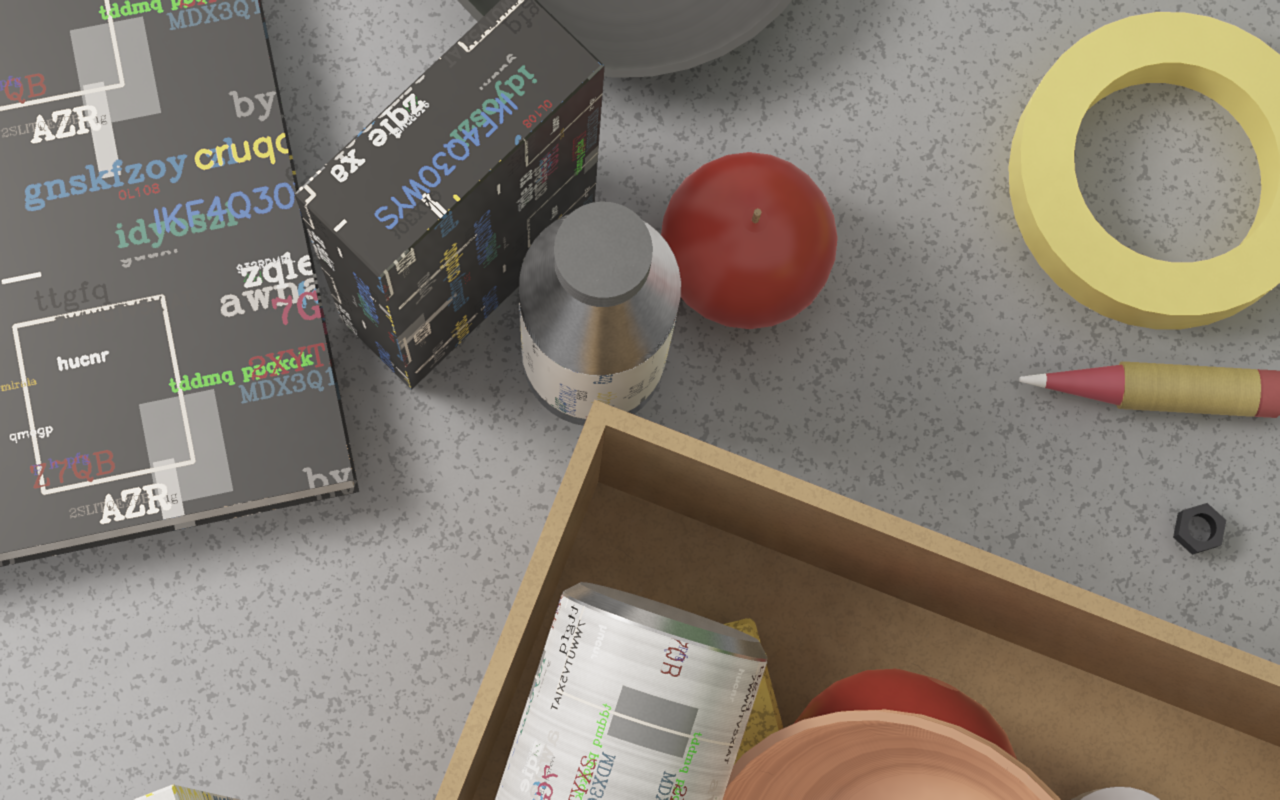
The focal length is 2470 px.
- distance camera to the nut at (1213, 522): 896 mm.
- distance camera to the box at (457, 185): 736 mm.
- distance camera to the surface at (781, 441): 902 mm.
